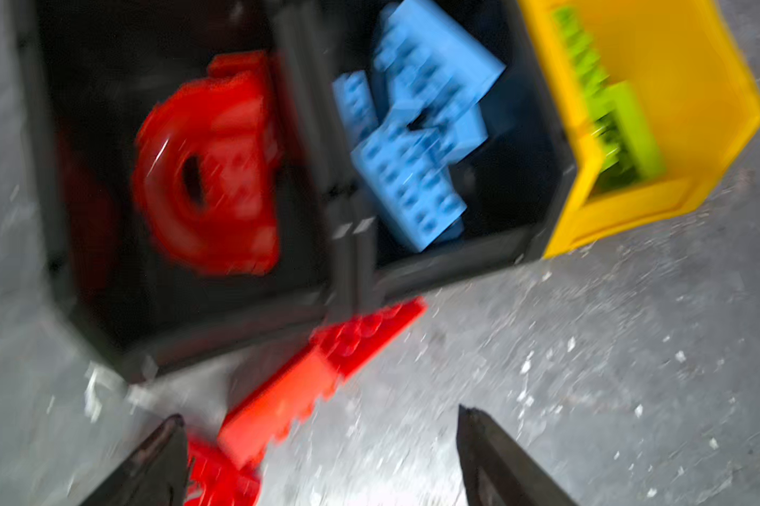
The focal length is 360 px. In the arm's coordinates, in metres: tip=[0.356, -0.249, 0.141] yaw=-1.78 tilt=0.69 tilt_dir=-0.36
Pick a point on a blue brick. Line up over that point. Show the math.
Blue brick: pixel (422, 205)
Spot straight below the gripper: (300, 377)
Error right in the image: about 0.063 m
Error up in the image: about 0.084 m
Image right, in the arm's axes = (cos(yaw), sin(yaw)) = (cos(-1.78), sin(-1.78)) = (-0.208, -0.978)
Image up, in the arm's axes = (-sin(yaw), cos(yaw)) = (0.978, -0.208)
Move = error right * image right + error up * image up = 0.063 * (-0.208, -0.978) + 0.084 * (0.978, -0.208) = (0.069, -0.079) m
Goal = tip + move = (0.356, -0.249) + (0.069, -0.079) = (0.425, -0.328) m
Distance to move = sqrt(0.069^2 + (-0.079)^2) = 0.105 m
Lined up before the move (within 0.02 m)? 0.105 >= 0.02, so no
